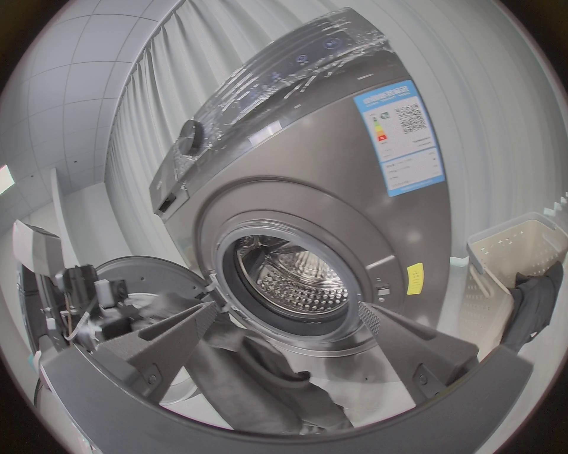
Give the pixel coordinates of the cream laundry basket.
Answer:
(515,249)

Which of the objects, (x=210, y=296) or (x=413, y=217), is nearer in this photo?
(x=413, y=217)

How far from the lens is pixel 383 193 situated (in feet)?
0.480

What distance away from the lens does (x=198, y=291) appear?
341 mm

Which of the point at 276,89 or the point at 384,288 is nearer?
the point at 276,89

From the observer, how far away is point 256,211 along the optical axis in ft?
0.780

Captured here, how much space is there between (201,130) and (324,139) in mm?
189

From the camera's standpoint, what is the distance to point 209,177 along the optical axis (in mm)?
232

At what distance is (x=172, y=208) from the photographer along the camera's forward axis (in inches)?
12.66

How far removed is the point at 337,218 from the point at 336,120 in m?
0.112

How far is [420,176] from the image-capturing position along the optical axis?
0.401 ft

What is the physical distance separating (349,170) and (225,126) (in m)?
0.169

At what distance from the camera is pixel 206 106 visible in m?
0.189

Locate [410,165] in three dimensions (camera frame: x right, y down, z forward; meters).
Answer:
(0.128, -0.063, 0.123)

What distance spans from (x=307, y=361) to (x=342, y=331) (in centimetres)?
23.2

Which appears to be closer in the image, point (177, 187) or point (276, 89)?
point (276, 89)

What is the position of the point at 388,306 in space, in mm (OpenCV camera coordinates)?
(165, 127, 199)

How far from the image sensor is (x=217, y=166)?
21.7 centimetres
